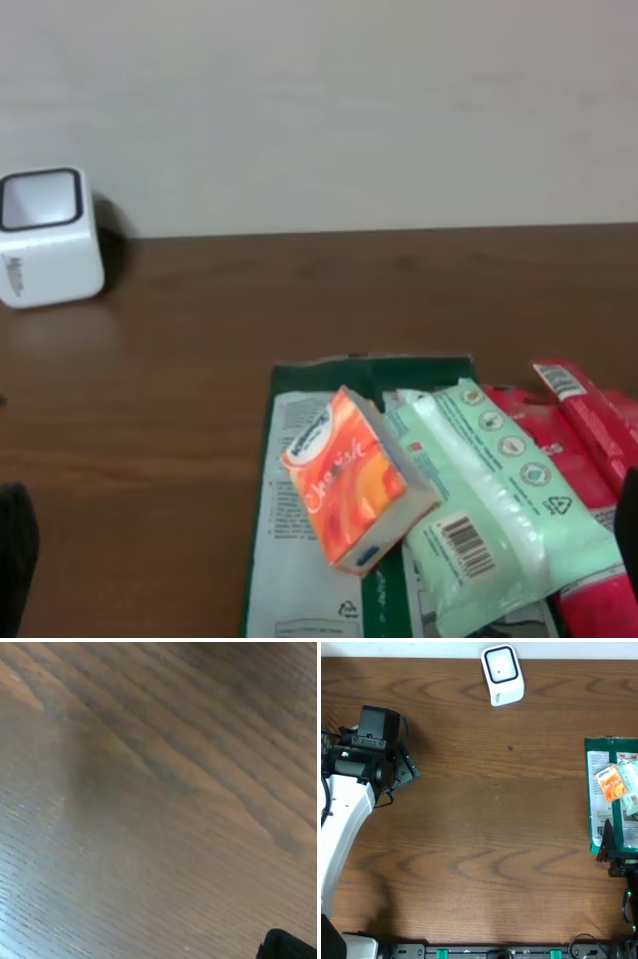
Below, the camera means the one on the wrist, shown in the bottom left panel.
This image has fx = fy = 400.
Is the point at [287, 723] nearer the camera than the point at [5, 707] is?
=> No
For this image, determine the depth of the point at [59, 864]. I need it in cm. No need to be exact.
=> 23 cm
Estimate depth: the point at [125, 654]. I need it in cm. No need to be exact.
=> 24 cm
How far would I have to move to get from the point at [287, 723] to the point at [261, 882] in a straight line, in cm? No need to be exact.
=> 10 cm
Less than 40 cm from the camera: is that where the point at [261, 882] is?
=> Yes
Checking: how far is the point at [33, 860] from my camera right now, in cm? No need to be exact.
=> 23 cm
Guess how far the point at [91, 711] is from the lens. I need it in cm. No need to be exact.
=> 24 cm
